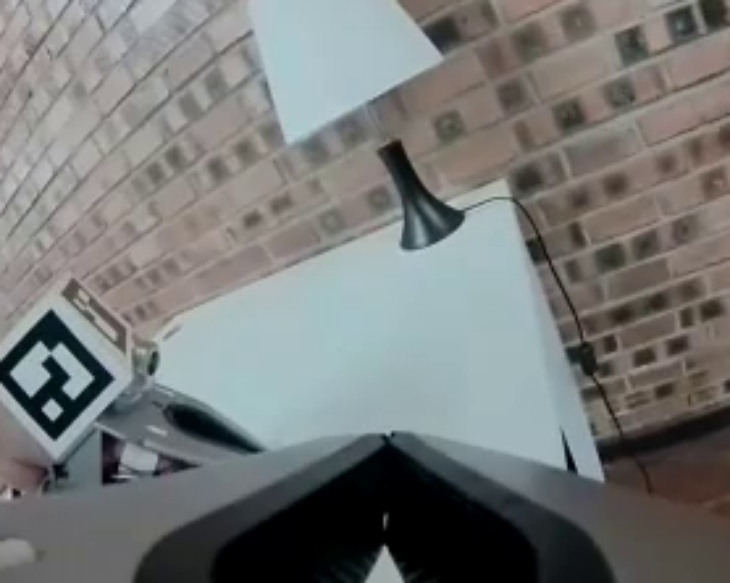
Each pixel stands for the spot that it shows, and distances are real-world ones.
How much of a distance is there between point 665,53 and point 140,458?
2.316 ft

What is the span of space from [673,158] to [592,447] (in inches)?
23.94

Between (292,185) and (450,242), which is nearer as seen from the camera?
(450,242)

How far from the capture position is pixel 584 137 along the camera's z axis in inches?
19.32

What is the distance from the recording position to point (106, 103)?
2.161ft

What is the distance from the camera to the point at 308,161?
2.049 ft

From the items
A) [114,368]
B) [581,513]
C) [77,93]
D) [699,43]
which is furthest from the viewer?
[77,93]

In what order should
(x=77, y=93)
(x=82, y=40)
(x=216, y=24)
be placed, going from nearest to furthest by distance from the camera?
(x=216, y=24)
(x=82, y=40)
(x=77, y=93)

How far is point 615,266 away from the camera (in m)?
0.580

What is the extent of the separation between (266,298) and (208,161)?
275 mm

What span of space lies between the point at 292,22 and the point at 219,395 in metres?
0.420

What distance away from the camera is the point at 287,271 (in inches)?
28.63

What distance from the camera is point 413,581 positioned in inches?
3.80

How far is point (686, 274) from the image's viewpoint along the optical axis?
55.0 cm

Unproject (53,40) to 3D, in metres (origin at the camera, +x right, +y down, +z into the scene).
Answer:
(-0.667, -0.503, 0.607)

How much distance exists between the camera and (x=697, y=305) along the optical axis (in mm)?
574

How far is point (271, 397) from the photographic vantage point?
37.9 cm

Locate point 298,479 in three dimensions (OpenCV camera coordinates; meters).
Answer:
(-0.015, 0.041, 0.083)

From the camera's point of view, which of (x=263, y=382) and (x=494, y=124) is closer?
(x=263, y=382)

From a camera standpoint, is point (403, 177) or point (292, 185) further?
point (292, 185)

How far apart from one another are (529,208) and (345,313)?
1.107 ft

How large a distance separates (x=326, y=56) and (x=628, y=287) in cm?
59.7

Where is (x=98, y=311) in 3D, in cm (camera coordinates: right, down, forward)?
(-16.4, 1.5, 22.0)
